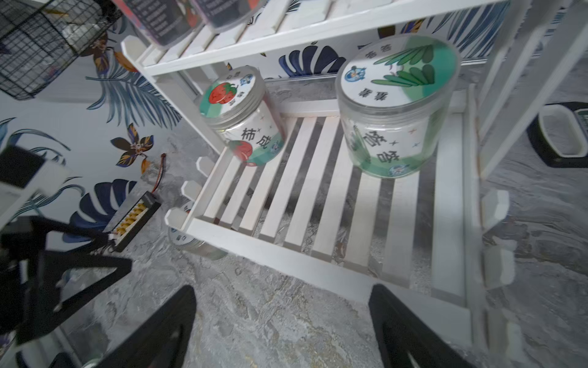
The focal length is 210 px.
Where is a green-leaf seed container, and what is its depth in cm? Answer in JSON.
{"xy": [397, 104], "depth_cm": 13.9}
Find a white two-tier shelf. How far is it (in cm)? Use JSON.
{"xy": [334, 205], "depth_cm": 21.2}
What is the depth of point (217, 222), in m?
0.264
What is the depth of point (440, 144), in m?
0.203
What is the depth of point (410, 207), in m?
0.181
